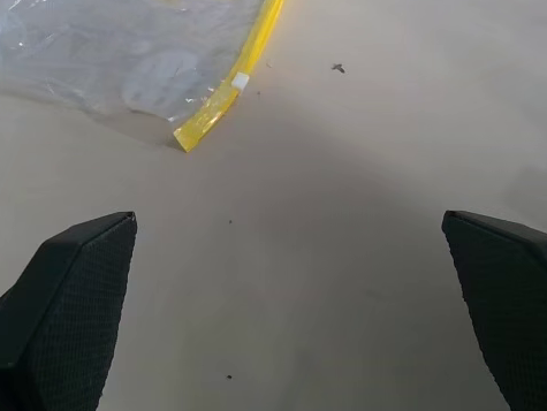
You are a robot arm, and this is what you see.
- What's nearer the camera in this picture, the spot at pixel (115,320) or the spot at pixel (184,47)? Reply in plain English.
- Pretty sure it's the spot at pixel (115,320).
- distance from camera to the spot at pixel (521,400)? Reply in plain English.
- 0.078 metres.
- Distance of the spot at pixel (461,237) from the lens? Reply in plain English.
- Somewhere near 0.099 metres.
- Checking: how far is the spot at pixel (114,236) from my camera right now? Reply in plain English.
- Around 0.088 metres.
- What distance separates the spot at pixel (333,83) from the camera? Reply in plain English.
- Somewhere near 0.239 metres.
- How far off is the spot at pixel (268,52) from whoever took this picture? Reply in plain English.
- 0.252 metres.
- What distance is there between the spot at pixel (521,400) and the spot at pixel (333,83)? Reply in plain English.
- Approximately 0.188 metres.
